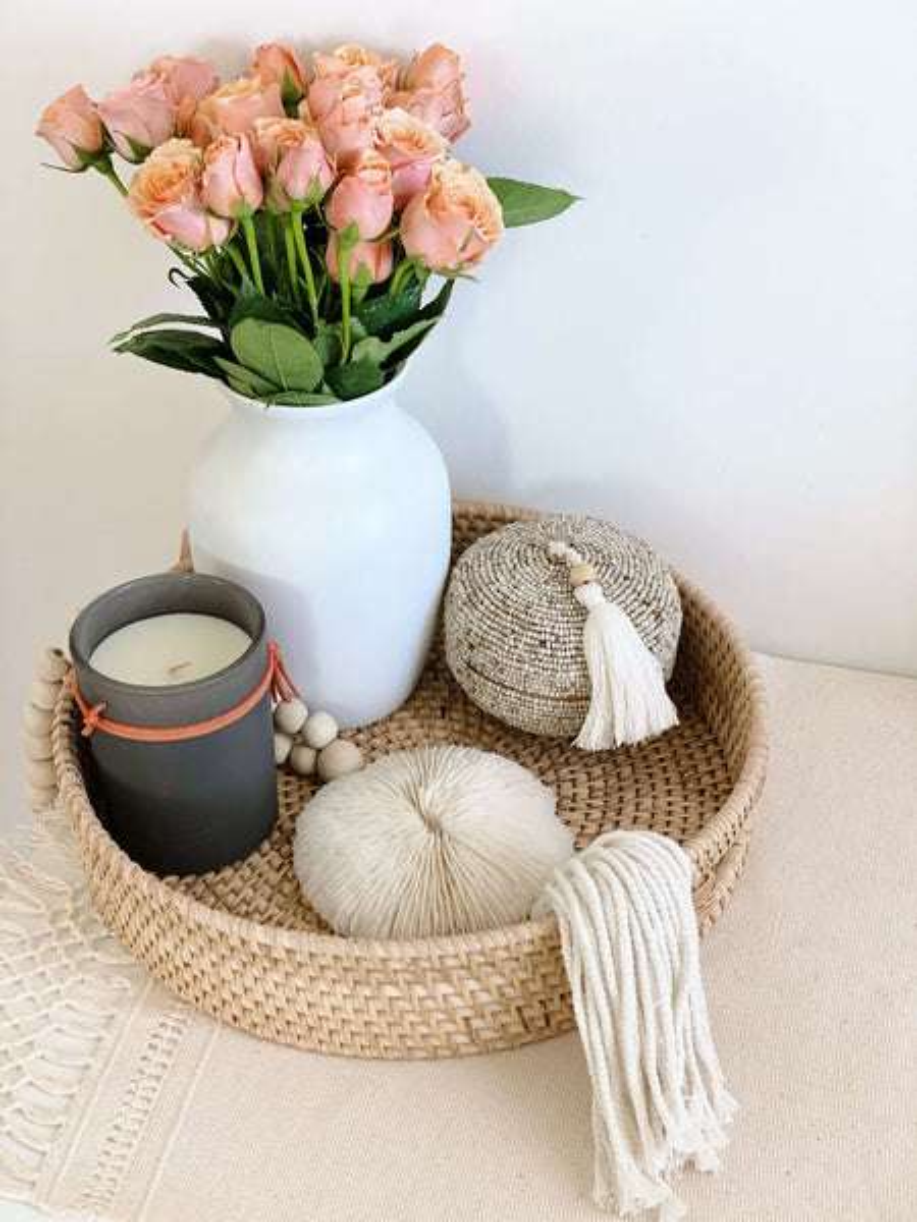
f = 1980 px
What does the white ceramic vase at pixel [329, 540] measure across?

about 0.147 m

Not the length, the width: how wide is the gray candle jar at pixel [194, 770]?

about 0.097 m

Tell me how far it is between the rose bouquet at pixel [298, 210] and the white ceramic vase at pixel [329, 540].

about 0.193 m

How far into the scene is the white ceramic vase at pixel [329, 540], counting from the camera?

about 1.110 m

